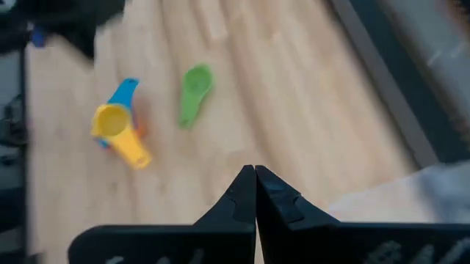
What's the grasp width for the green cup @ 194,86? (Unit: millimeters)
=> Looks like 50 mm.
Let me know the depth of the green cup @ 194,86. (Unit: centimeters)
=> Roughly 50.0 cm from the viewpoint.
